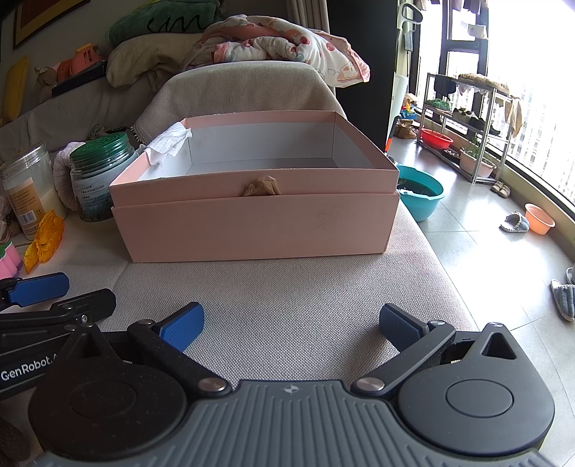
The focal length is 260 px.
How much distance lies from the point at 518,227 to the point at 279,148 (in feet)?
5.076

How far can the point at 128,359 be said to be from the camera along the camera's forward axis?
0.252ft

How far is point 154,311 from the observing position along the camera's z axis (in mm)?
150

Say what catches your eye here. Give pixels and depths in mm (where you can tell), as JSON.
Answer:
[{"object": "orange fabric flower", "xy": [45, 241]}, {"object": "white cloth", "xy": [169, 142], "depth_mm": 217}, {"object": "green-lidded jar", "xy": [101, 172], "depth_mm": 187}, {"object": "teal basin", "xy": [421, 190]}, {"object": "tan label", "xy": [23, 187]}, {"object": "pink open box", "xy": [252, 226], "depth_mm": 171}]

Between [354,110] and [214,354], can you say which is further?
[354,110]

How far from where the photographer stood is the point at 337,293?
16.7 cm

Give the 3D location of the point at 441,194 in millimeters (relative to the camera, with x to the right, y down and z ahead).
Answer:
(672, -209, 1058)

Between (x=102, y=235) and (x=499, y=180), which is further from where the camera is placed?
(x=499, y=180)

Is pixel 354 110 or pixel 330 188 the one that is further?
pixel 354 110

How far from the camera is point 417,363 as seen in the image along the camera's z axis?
6.3 centimetres

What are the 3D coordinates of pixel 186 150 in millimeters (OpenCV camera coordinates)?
(-123, -108, 288)

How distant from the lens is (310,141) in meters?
0.324

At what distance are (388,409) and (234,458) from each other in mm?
33

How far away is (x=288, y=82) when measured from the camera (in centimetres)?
34.7

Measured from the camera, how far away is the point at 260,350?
13.5 centimetres

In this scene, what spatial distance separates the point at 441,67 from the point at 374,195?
10.081ft

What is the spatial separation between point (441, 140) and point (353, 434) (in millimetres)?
2545

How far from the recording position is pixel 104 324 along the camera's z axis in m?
0.137
